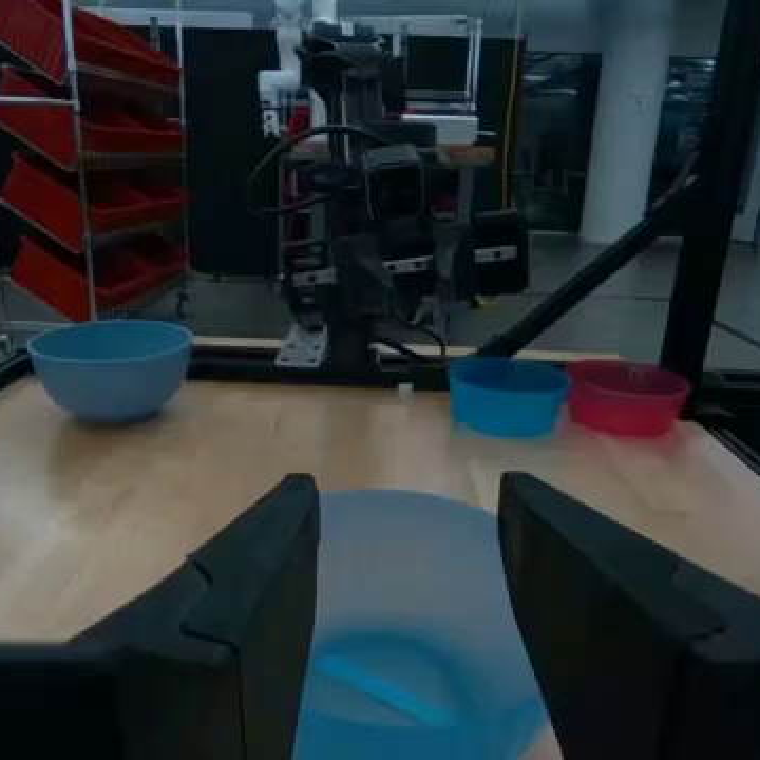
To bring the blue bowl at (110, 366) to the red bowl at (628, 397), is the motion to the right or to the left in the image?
right
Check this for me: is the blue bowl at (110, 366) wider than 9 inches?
no
